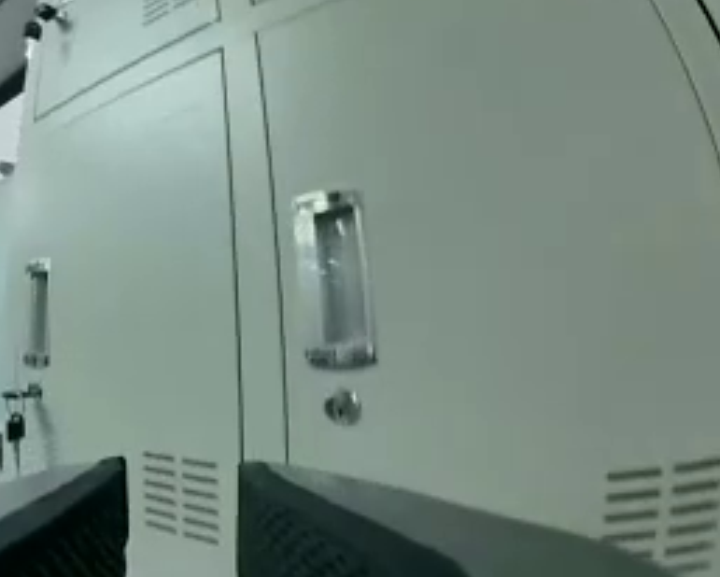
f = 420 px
Estimate the distance from the camera to pixel <71, 7>. [centimeters]
37.1
Give me the depth of pixel <544, 74>. [centimeters]
25.2
Pixel <43, 289> closer than pixel <301, 365>? (yes/no)
No.
dist pixel <71, 7> to pixel <547, 189>? [centimeters]
54.0
What depth would a depth sensor at the camera report for pixel <424, 301>? [centimeters]
25.6
How far back from the lens is pixel <547, 189>? [centimeters]
24.7
